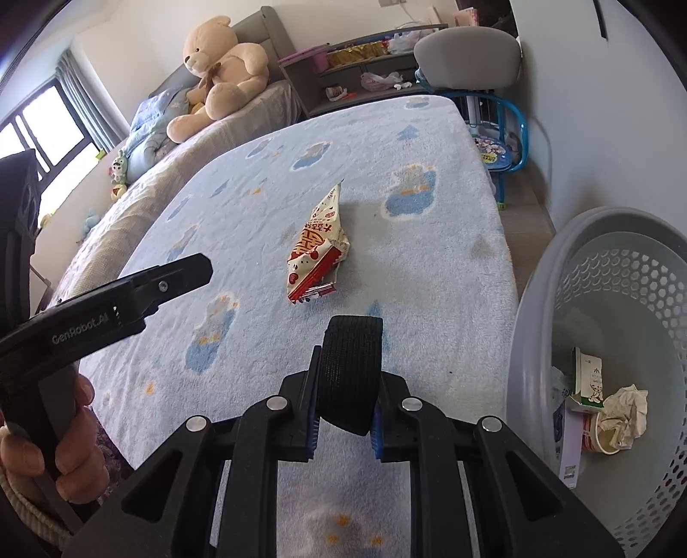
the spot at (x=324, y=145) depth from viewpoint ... 376 mm
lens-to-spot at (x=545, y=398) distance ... 76 mm
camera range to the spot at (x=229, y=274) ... 256 mm
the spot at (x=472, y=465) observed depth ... 61 mm
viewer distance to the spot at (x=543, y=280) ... 108 mm
